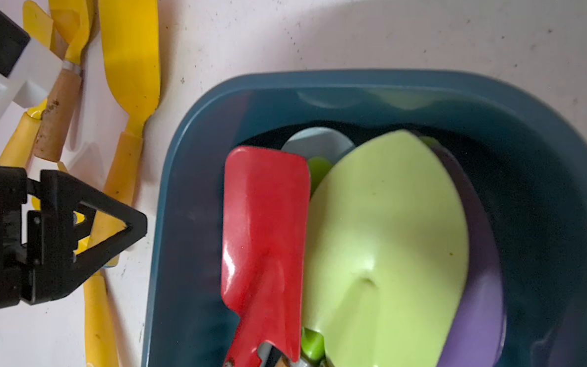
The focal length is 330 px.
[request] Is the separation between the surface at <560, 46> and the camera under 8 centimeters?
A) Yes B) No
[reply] B
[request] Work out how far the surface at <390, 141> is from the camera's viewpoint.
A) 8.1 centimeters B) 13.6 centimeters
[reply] B
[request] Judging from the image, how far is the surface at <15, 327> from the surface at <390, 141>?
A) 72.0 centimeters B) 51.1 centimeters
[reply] B
